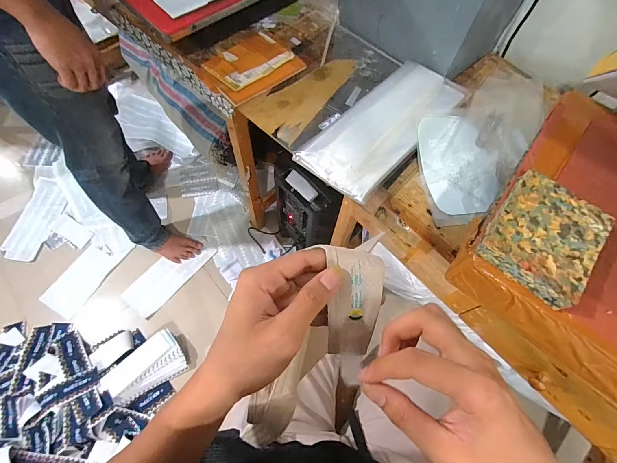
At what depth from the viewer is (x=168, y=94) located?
4.221ft

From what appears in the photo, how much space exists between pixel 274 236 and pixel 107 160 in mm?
649

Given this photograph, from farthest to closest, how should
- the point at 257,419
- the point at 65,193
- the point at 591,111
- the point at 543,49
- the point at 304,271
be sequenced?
the point at 65,193 > the point at 543,49 > the point at 591,111 > the point at 257,419 > the point at 304,271

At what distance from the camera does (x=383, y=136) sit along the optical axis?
58.0 cm

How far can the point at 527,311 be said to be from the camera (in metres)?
0.359

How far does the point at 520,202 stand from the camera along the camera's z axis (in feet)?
1.239

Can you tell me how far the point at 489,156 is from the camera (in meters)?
0.614

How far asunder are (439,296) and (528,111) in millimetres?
434

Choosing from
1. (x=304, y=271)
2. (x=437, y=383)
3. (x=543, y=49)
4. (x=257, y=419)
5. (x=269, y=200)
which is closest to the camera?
(x=437, y=383)

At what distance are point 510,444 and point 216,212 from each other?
1316 millimetres

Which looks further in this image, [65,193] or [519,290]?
[65,193]

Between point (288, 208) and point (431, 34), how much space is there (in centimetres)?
65.2

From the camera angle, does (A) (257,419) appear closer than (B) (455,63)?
Yes

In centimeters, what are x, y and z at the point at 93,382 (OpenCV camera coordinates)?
(-69.4, 48.7, 102.7)

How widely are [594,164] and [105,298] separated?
1.438m

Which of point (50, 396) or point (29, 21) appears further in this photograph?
point (50, 396)

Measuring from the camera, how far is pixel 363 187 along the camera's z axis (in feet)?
1.750

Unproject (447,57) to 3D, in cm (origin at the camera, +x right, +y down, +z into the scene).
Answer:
(27.9, -35.0, 64.1)

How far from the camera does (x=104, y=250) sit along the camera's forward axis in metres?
1.289

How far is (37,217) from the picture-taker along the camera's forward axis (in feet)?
4.434

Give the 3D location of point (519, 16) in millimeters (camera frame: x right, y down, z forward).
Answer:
(469, -476, 707)

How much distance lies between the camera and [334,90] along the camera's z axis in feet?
2.192

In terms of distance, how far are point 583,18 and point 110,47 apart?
6.062 ft
